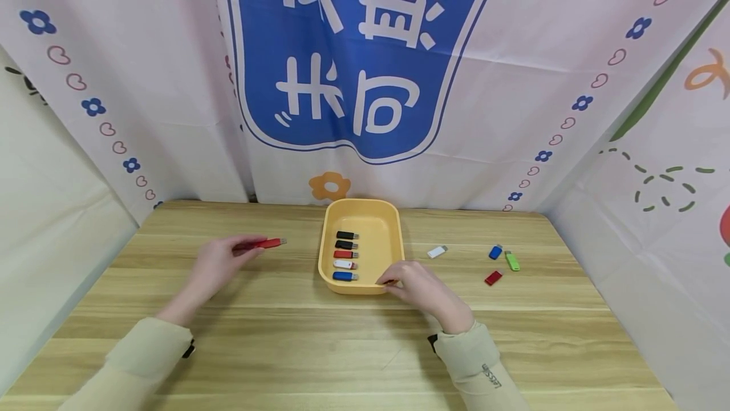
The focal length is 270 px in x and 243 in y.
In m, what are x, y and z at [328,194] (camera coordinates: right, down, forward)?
(-0.113, -0.032, 0.685)

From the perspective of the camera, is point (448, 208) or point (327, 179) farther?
point (448, 208)

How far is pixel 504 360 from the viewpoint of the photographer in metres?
0.471

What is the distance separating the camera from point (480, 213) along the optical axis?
29.67 inches

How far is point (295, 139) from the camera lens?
554mm

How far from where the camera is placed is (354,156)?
0.609 metres

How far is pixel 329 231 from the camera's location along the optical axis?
63.5cm

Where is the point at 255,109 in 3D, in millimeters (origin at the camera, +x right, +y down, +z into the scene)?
(-214, -194, 495)

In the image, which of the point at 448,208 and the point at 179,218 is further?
the point at 448,208

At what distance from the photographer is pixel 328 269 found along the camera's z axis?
0.562 metres

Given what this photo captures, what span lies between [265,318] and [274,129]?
386 mm

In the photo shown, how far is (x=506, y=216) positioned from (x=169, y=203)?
0.867 meters

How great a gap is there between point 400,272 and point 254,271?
0.306m

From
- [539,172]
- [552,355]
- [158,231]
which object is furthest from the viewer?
[539,172]

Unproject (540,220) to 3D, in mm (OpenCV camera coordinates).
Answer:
(457, 44, 750)

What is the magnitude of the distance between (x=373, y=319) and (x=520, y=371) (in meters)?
0.261

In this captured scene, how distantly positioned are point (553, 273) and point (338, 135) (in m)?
0.580

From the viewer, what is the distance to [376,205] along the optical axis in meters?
0.661

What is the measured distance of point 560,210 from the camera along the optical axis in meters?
0.728

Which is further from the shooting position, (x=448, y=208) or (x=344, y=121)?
(x=448, y=208)

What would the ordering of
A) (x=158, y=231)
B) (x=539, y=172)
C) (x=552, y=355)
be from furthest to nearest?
(x=539, y=172) → (x=158, y=231) → (x=552, y=355)

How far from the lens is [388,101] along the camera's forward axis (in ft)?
1.692

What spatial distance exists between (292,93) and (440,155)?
0.338 m
